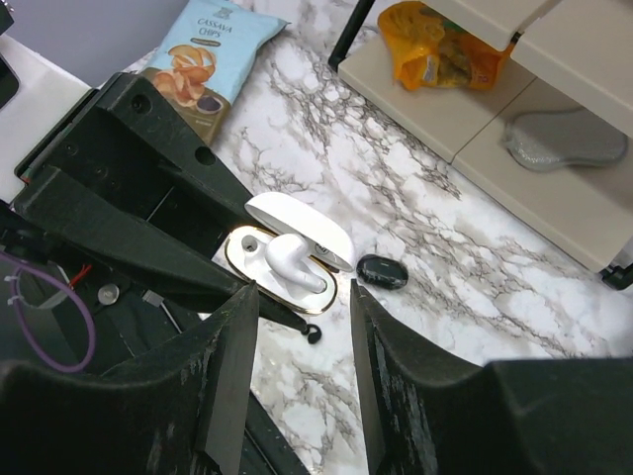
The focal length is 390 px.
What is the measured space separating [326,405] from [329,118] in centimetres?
41.1

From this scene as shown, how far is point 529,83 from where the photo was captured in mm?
564

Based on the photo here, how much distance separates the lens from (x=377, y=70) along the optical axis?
590 millimetres

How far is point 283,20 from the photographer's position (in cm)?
64.0

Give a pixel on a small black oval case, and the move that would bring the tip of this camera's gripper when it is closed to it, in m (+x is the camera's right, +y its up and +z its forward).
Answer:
(382, 270), offset (0.086, -0.020, 0.344)

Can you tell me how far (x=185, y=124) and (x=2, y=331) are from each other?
1.812 feet

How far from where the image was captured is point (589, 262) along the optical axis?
1.553 feet

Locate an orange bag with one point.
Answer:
(435, 45)

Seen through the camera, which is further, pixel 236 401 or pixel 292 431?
pixel 292 431

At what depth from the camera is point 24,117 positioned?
15.1cm

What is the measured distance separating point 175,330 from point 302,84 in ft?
1.379

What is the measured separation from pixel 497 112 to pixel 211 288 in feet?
1.730

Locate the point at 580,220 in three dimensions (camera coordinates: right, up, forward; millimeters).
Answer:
(330, 25, 486)

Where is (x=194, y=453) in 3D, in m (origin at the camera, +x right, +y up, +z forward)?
(-0.024, -0.042, 0.075)

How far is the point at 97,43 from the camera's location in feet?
2.096

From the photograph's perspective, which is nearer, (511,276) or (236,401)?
(236,401)

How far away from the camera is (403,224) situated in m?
0.537

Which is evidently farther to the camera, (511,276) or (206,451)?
(511,276)

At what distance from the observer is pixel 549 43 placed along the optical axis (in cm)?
33.5
